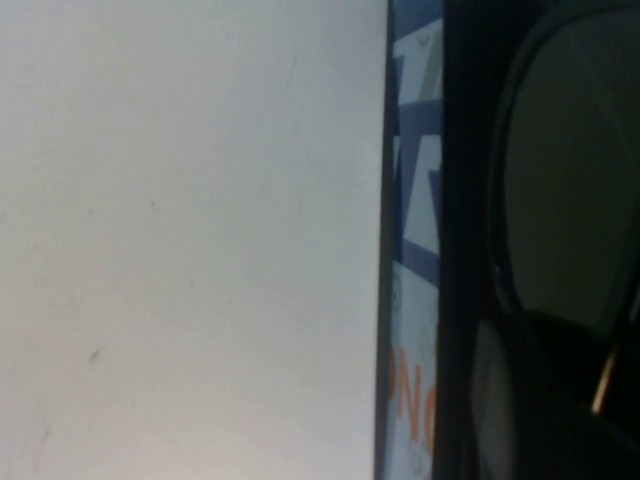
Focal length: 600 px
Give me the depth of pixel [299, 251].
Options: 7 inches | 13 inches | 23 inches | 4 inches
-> 7 inches
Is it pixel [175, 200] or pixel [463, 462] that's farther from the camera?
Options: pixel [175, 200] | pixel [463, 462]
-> pixel [175, 200]
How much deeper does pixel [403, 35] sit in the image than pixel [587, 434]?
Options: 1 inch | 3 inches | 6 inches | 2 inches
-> 3 inches
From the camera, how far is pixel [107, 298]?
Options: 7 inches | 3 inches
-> 7 inches
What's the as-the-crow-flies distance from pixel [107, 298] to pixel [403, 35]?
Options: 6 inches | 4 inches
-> 4 inches
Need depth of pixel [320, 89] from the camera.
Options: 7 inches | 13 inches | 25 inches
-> 7 inches
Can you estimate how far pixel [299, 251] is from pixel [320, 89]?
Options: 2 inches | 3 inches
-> 2 inches
